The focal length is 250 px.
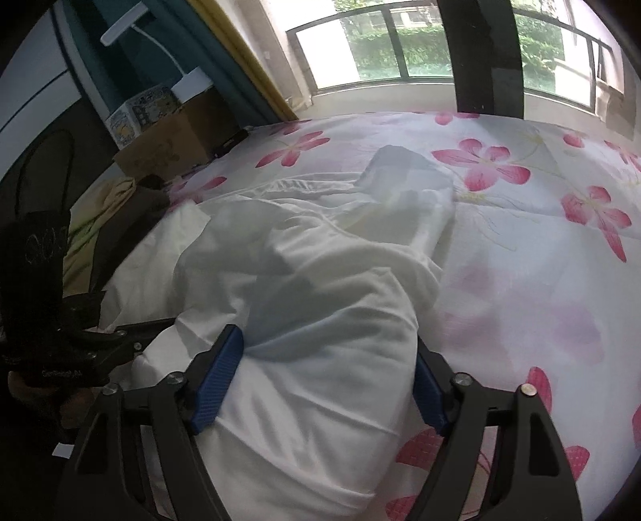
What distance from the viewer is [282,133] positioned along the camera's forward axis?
0.377m

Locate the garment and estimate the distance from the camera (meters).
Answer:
(320, 288), 0.102 meters

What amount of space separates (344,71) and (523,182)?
183.8cm

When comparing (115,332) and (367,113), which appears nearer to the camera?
(115,332)

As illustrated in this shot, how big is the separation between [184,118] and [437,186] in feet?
1.364

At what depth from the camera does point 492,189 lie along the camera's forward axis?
0.156 metres

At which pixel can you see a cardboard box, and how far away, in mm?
(168, 144), 370 mm

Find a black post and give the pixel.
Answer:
[480, 56]

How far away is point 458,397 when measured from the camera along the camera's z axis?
6.3cm

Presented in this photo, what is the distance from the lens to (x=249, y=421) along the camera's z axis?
76 mm

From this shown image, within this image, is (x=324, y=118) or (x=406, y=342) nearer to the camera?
(x=406, y=342)

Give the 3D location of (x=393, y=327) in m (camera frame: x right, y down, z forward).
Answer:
(0.028, 0.023, 0.088)

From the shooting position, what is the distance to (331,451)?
0.220 feet

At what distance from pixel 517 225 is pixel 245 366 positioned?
18.6 centimetres

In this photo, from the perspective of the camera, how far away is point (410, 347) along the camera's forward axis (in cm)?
8.6

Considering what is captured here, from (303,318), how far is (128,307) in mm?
135

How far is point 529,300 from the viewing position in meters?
0.098

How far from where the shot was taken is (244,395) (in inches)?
3.38

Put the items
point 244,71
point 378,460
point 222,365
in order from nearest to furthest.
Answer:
1. point 378,460
2. point 222,365
3. point 244,71

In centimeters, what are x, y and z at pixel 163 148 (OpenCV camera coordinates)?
(-30.4, -23.3, 37.8)
